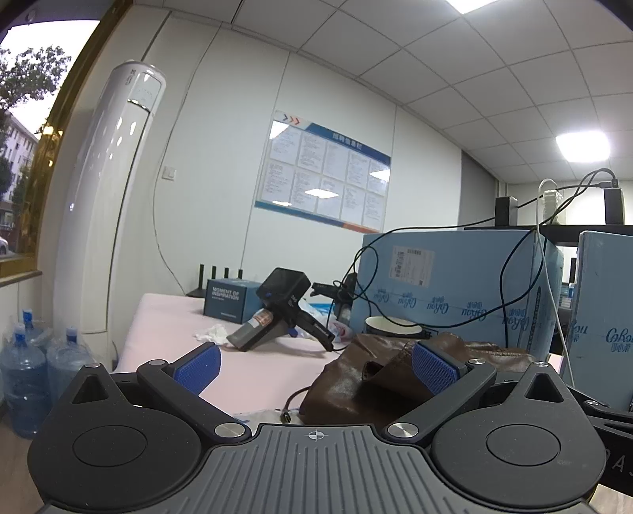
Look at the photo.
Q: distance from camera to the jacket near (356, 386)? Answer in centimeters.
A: About 26.4 cm.
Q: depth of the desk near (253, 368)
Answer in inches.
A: About 16.8 in.
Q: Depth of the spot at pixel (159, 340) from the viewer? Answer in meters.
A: Around 0.459 m.
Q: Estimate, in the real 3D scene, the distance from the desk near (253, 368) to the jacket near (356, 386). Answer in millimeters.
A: About 214 mm, straight-line.
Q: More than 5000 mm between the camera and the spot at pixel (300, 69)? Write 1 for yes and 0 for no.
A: 0
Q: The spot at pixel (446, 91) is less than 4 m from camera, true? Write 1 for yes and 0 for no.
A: 1
